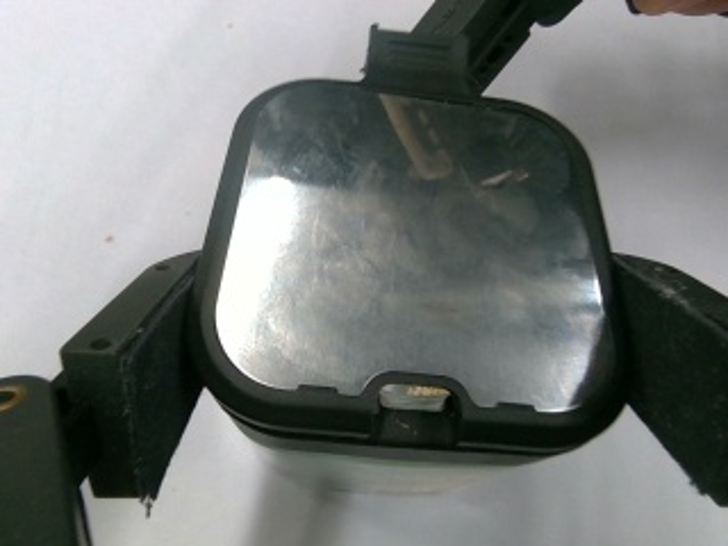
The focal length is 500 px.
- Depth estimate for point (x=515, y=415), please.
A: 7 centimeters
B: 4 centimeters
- A
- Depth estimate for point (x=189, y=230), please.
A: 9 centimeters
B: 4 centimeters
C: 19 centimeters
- C
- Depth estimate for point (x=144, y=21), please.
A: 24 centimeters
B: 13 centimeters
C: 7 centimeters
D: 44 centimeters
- A
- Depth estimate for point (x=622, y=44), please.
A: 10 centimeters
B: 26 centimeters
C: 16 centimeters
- B
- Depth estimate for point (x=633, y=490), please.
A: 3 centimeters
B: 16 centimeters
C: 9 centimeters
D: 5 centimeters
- B
